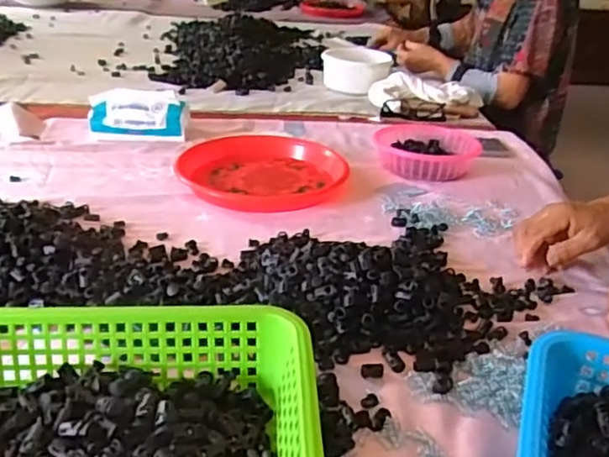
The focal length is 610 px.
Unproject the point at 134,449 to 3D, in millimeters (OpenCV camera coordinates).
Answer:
(-115, 150, 412)

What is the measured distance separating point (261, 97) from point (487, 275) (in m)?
0.760

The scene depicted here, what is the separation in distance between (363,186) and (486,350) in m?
0.390

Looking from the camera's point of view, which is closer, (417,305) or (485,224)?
(417,305)

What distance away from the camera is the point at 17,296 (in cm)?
60.7

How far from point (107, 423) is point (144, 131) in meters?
0.698

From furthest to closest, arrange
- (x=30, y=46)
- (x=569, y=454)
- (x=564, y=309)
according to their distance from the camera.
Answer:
(x=30, y=46) → (x=564, y=309) → (x=569, y=454)

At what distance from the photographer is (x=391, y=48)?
1650 mm

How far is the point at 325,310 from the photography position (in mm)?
606

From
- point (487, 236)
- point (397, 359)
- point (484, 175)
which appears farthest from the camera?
point (484, 175)

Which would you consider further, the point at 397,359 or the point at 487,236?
the point at 487,236

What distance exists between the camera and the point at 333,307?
60.4 cm

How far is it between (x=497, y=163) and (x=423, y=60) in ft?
1.792

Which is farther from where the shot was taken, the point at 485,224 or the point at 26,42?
the point at 26,42

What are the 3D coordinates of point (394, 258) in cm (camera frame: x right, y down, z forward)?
(9.7, 3.2, 65.8)

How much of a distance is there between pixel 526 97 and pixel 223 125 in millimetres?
778

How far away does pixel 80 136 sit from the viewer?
1.038m

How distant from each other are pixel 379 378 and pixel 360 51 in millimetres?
1061

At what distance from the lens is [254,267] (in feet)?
2.218

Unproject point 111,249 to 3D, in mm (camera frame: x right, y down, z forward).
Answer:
(-225, 24, 709)

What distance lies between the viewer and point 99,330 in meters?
0.491

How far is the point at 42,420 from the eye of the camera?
17.04 inches

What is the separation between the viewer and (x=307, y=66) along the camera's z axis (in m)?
1.584
